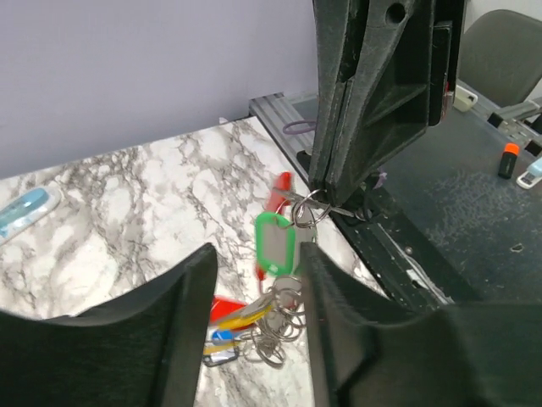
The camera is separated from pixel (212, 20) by 61.7 centimetres.
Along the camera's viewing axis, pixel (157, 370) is 6.6 centimetres out.
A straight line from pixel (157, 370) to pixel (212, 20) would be 67.8 centimetres long.
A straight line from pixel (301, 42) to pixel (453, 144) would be 40.8 centimetres long.
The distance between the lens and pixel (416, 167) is 68.5 centimetres.
